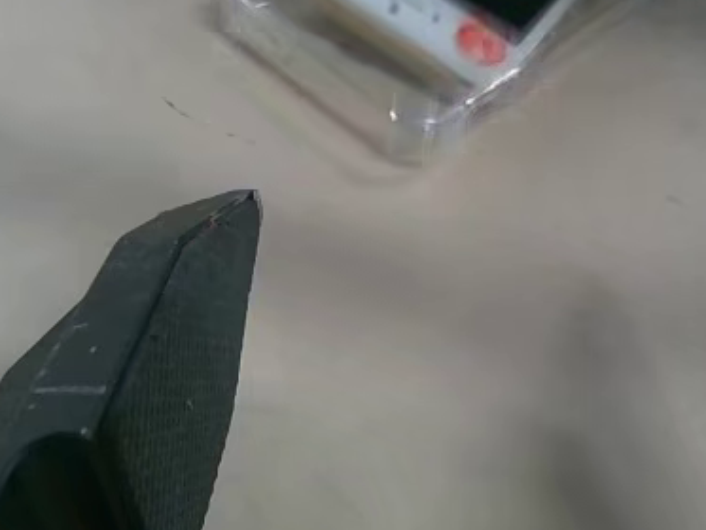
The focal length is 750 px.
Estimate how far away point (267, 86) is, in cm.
14.6
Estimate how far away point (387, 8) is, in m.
0.147
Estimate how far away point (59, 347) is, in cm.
6.3
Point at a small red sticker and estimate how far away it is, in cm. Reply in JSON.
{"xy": [483, 46], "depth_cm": 14.6}
